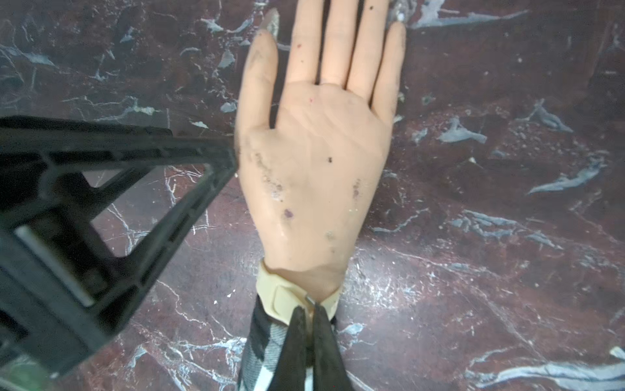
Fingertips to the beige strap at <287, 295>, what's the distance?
Around 1.9 cm, I'd say.
